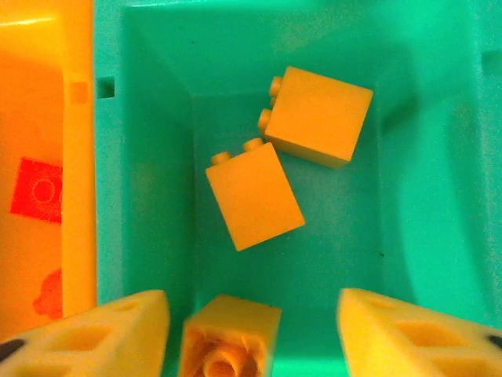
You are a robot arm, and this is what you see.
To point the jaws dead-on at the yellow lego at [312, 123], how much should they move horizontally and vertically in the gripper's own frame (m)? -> Right: 0.026 m, up: 0.039 m
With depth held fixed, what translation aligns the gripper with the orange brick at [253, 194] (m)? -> Right: 0.001 m, up: 0.012 m
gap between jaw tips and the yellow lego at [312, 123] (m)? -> 0.079 m
